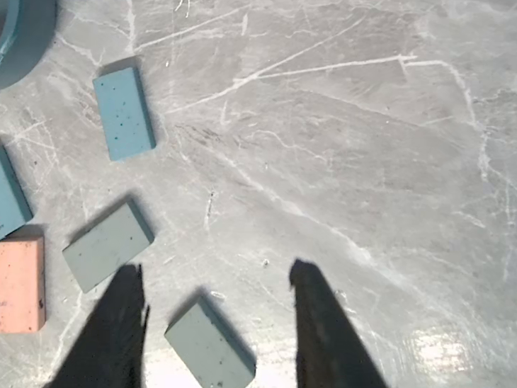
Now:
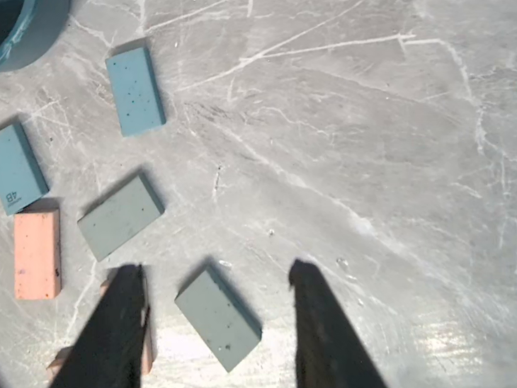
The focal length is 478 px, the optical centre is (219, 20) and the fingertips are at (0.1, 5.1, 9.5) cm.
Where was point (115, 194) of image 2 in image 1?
[102, 221]
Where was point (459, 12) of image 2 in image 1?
[462, 32]
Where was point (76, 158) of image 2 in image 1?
[61, 182]
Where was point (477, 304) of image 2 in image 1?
[480, 338]
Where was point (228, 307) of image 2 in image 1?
[220, 341]
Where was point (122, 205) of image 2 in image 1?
[110, 233]
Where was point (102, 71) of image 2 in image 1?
[89, 91]
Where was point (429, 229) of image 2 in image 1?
[431, 260]
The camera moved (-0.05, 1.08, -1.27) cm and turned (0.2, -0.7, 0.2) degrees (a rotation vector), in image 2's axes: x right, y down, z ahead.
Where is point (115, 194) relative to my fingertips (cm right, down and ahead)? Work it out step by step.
Match in image 1: (102, 221)
Lens distortion: small
With the camera's turn undone = (102, 221) rotated by (-0.2, 0.7, -0.2) degrees = (109, 223)
Shift in y = 223 − 194 = 29 px
Pixels from centre = 223 − 20 = 203 px
Depth = (focal length × move down − pixels from centre × move ahead) ÷ shift = (478 × 1.08 − 203 × (-1.27)) ÷ 29 = (516.24 − (-257.81)) ÷ 29 = 774.05 ÷ 29 = 26.7 cm
Right of the camera ≈ -5.8 cm
Down from the camera ≈ 9.1 cm
Offset = (right, down, depth) − fingertips = (-5.8, 9.1, 26.7) − (0.1, 5.1, 9.5) = (-5.9, 4.0, 17.2) cm
If I closed now, would that point be between the fingertips? no
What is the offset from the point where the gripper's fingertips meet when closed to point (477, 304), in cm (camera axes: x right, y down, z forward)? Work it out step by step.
Match in image 1: (480, 338)
Lens distortion: small
With the camera's turn undone = (480, 338) rotated by (-0.2, 0.7, -0.2) degrees = (489, 342)
Shift in y = 342 − 304 = 38 px
Pixels from centre = 342 − 20 = 322 px
Depth = (focal length × move down − pixels from centre × move ahead) ÷ shift = (478 × 1.08 − 322 × (-1.27)) ÷ 38 = (516.24 − (-408.94)) ÷ 38 = 925.18 ÷ 38 = 24.3 cm
Right of the camera ≈ 13.2 cm
Down from the camera ≈ 13.5 cm
Offset = (right, down, depth) − fingertips = (13.2, 13.5, 24.3) − (0.1, 5.1, 9.5) = (13.1, 8.4, 14.8) cm
If I closed now, would that point be between the fingertips? no
